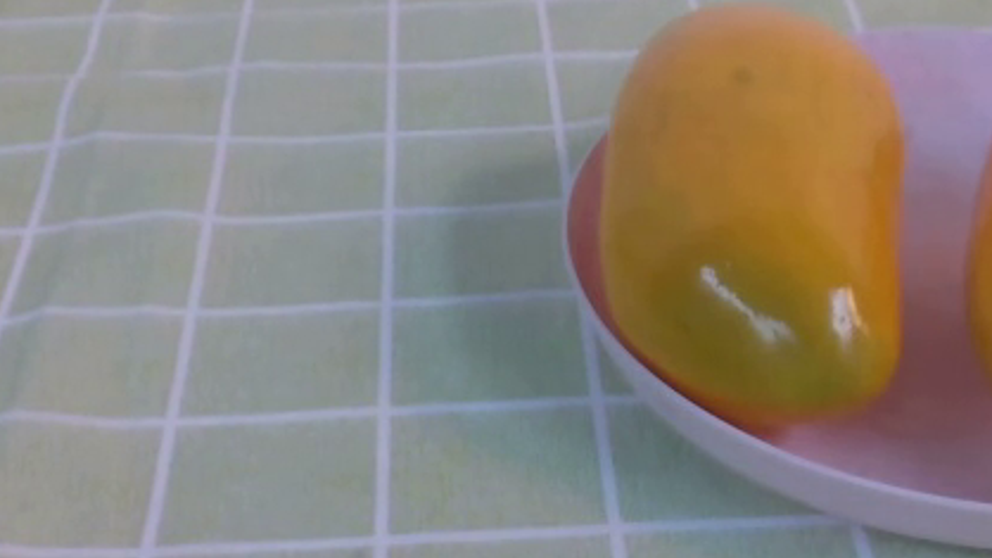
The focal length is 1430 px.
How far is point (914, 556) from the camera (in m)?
0.279
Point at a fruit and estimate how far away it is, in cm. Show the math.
Pixel: (755, 146)
Edge pixels: (601, 213), (898, 218)
Apparent span = √((898 − 601)² + (218 − 213)²) = 297 px
True span ≈ 6.0 cm
Distance = focal length × true span / apparent span = 1430 × 6.0 / 297 = 28.9 cm
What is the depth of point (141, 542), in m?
0.295
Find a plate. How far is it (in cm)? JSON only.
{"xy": [938, 466], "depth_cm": 29.4}
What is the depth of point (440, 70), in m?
0.436
